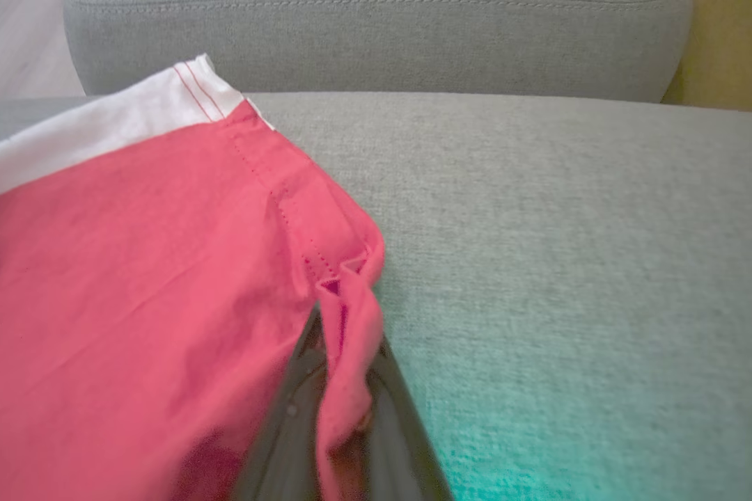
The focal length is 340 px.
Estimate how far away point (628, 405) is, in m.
0.09
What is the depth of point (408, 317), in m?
0.10
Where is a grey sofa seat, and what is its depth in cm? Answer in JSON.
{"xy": [539, 47], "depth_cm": 25.7}
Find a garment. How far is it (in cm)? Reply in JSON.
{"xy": [122, 252], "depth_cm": 11.8}
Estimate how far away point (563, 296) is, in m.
0.10
